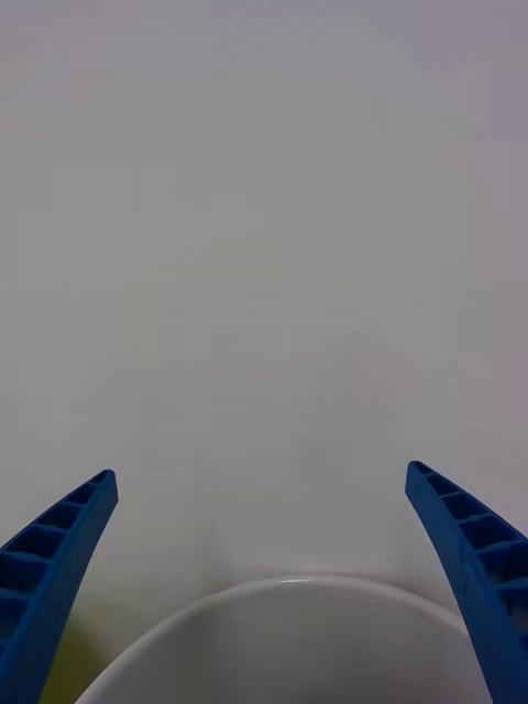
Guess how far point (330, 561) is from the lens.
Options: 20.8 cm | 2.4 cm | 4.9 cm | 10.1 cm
20.8 cm
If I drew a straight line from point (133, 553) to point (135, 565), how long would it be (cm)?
0.7 cm.
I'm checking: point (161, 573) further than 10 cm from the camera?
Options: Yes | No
Yes
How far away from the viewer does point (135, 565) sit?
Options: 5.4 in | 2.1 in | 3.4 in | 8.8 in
8.8 in
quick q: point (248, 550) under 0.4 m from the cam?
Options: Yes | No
Yes
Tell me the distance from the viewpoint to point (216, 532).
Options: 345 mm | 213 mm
213 mm
